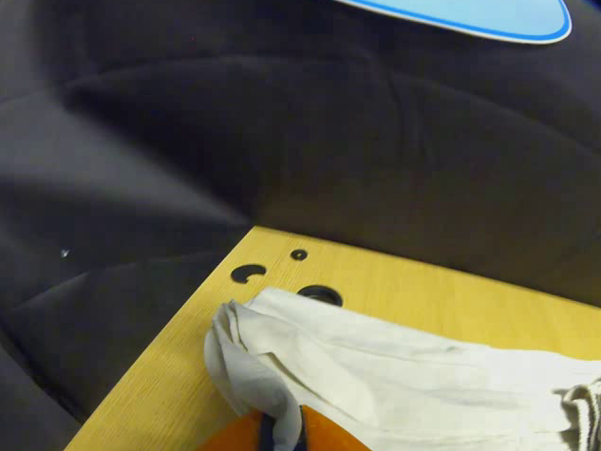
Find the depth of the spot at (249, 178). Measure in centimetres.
Its depth is about 38.8 centimetres.
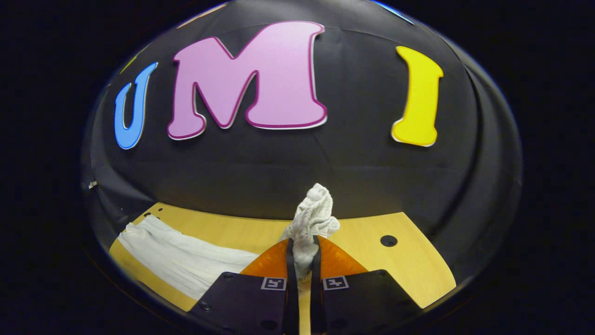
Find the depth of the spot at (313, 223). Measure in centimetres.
Its depth is about 14.7 centimetres.
